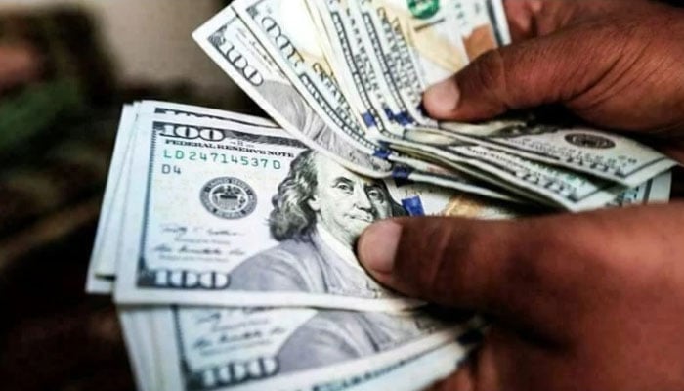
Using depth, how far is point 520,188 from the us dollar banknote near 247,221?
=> 9.4 centimetres
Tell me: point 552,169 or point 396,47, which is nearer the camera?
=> point 552,169
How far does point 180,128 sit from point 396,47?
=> 10.3 centimetres
